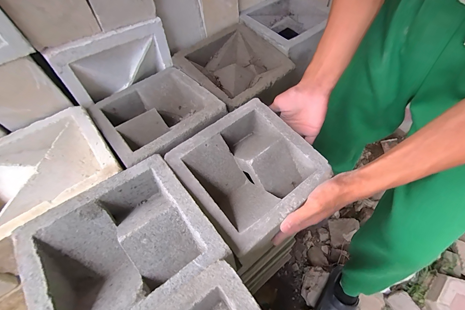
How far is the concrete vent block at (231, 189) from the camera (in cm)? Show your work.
Edge pixels: (191, 137), (271, 246)
Physical span ≈ 22.7 cm
Apparent span = sqrt((271 - 191)^2 + (246 - 137)^2) = 135 px
Focal length ≈ 240 px
Depth = focal length * physical span / apparent span = 240 * 22.7 / 135 = 40.4 cm
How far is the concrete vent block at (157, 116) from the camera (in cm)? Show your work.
Edge pixels: (112, 148), (206, 89)
Physical span ≈ 21.9 cm
Apparent span = sqrt((206 - 112)^2 + (148 - 89)^2) = 111 px
Depth = focal length * physical span / apparent span = 240 * 21.9 / 111 = 47.4 cm
